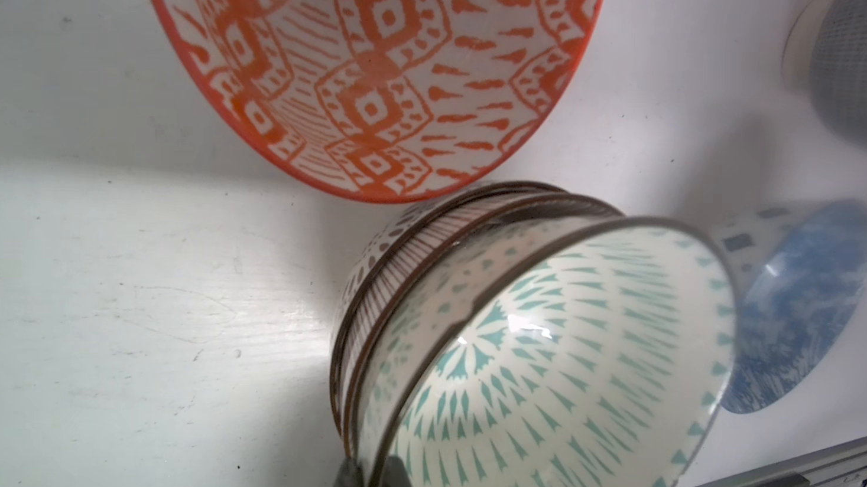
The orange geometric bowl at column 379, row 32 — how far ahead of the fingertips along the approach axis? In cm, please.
9.4
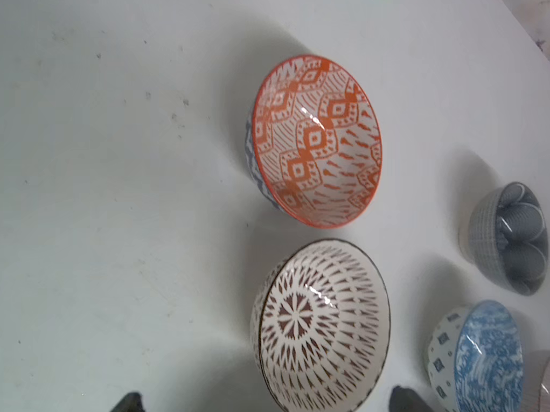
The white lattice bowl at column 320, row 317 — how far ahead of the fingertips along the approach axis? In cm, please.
16.0
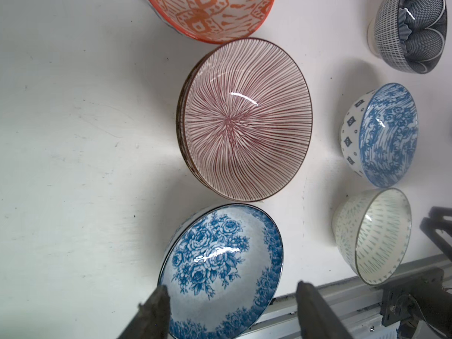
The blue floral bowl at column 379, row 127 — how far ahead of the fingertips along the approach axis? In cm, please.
26.7
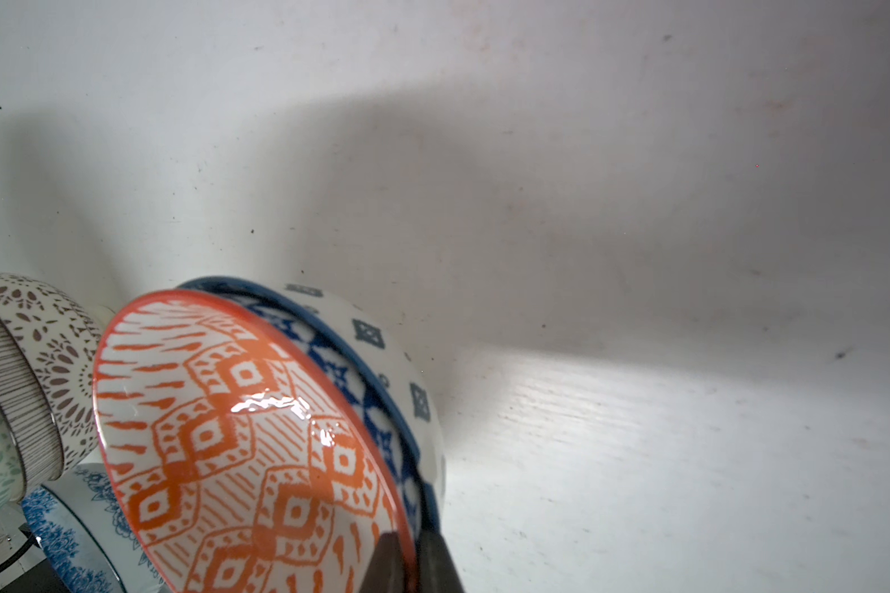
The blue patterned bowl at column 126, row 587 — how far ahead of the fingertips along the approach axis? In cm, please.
7.8
